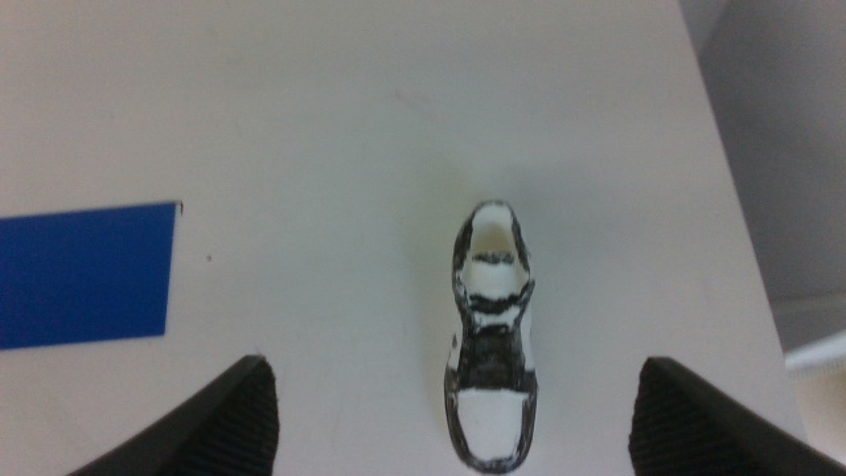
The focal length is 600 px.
aligned with the shoe at 492,335 within 4 cm? True or false?
Answer: false
How far must I push the gripper forward so the fingertips line up with the shoe at 492,335? A rough figure will do. Tell me briefly.
Answer: Looks like 18 cm.
